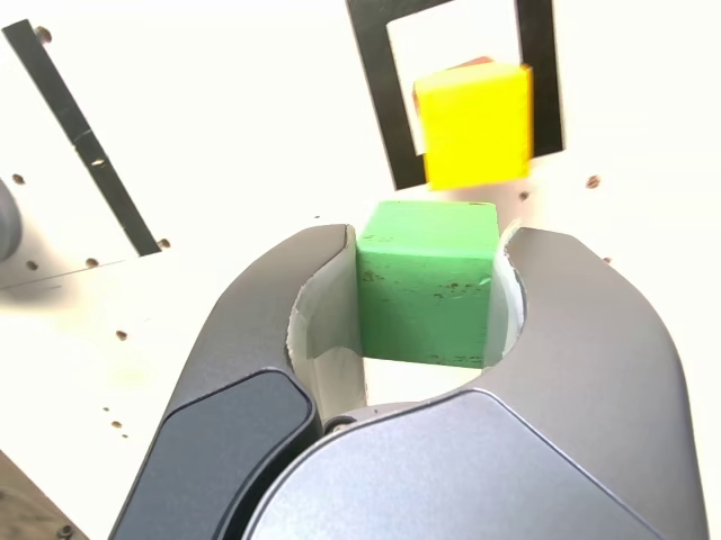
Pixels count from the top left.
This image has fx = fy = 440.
(1) I'd like the distance from the camera to the yellow cube at (x=473, y=123). (in centimetres) Format: JSON
Solution: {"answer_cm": 16.6}
(2) I'd like the distance from the camera to the green cube at (x=428, y=281). (in centimetres) Format: JSON
Solution: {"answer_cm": 10.8}
(3) I'd like the distance from the camera to the point at (x=638, y=164). (in centimetres) Format: JSON
Solution: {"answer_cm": 24.3}
(4) I'd like the distance from the camera to the point at (x=622, y=198). (in centimetres) Format: JSON
Solution: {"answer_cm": 25.3}
